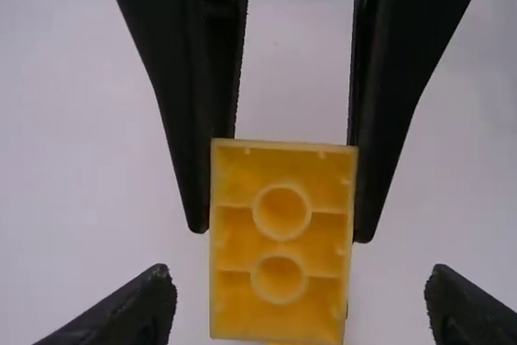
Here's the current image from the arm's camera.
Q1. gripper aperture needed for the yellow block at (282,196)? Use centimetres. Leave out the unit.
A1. 3.2

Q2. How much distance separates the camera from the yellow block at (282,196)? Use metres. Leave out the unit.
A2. 0.081

